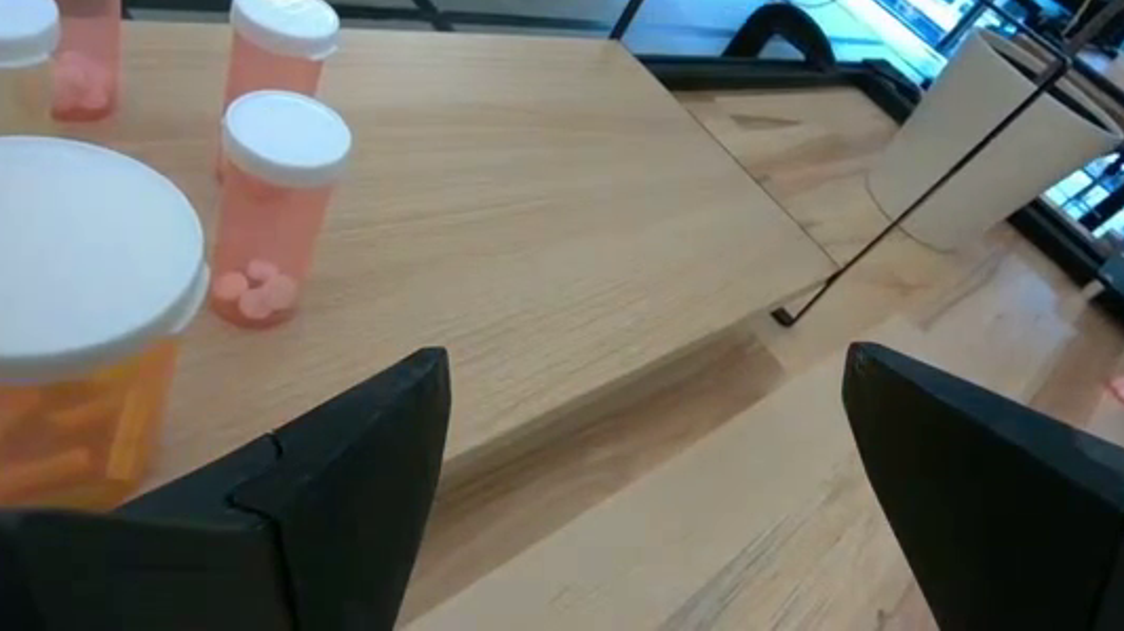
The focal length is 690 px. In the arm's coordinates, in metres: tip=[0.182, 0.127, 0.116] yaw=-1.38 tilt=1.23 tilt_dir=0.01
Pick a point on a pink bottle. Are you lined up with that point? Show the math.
Pink bottle: pixel (285, 134)
Going straight down, the gripper lands at: (452, 590)
Gap right in the image ≈ -0.072 m
Gap up in the image ≈ 0.062 m
Image right, in the arm's axes = (cos(yaw), sin(yaw)) = (cos(-1.38), sin(-1.38)) = (0.190, -0.982)
Image up, in the arm's axes = (-sin(yaw), cos(yaw)) = (0.982, 0.190)
Move = gap right · image right + gap up · image up = -0.072 · (0.190, -0.982) + 0.062 · (0.982, 0.190) = (0.047, 0.082) m
New position = tip + move = (0.182, 0.127) + (0.047, 0.082) = (0.229, 0.209) m
Length of the move = √(0.047² + 0.082²) = 0.095 m
Lined up (within 0.02 m)? 0.095 ≥ 0.02, so no
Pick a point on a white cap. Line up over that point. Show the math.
White cap: pixel (55, 271)
Going straight down, the gripper lands at: (452, 590)
Gap right in the image ≈ -0.088 m
Gap up in the image ≈ 0.004 m
Image right, in the arm's axes = (cos(yaw), sin(yaw)) = (cos(-1.38), sin(-1.38)) = (0.190, -0.982)
Image up, in the arm's axes = (-sin(yaw), cos(yaw)) = (0.982, 0.190)
Move = gap right · image right + gap up · image up = -0.088 · (0.190, -0.982) + 0.004 · (0.982, 0.190) = (-0.013, 0.087) m
New position = tip + move = (0.182, 0.127) + (-0.013, 0.087) = (0.169, 0.214) m
Length of the move = √((-0.013)² + 0.087²) = 0.088 m
Lined up before moving (within 0.02 m)? 0.088 ≥ 0.02, so no
